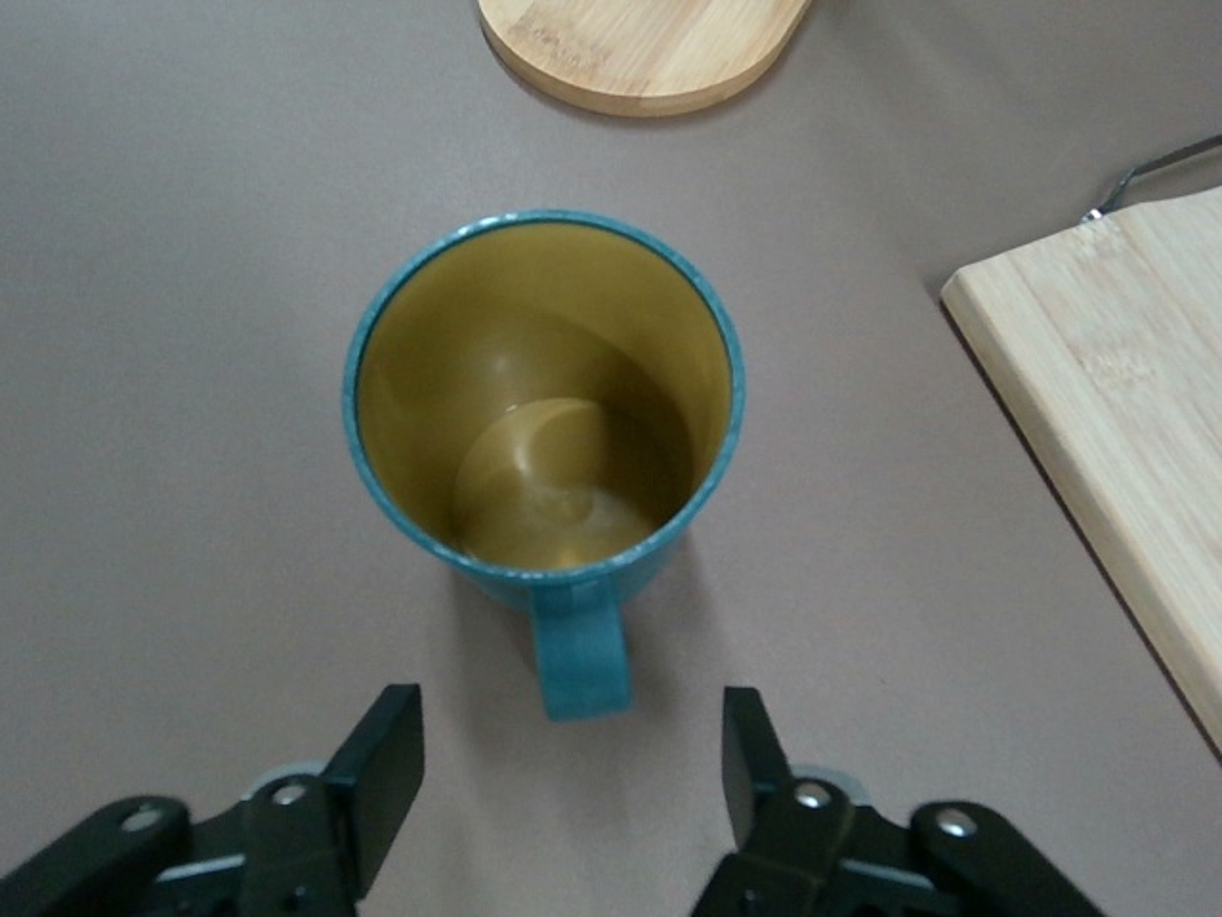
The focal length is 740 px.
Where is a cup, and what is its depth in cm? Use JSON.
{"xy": [545, 371], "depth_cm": 23.0}
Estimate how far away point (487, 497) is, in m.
0.240
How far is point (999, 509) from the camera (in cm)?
24.7
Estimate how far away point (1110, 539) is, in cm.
23.5
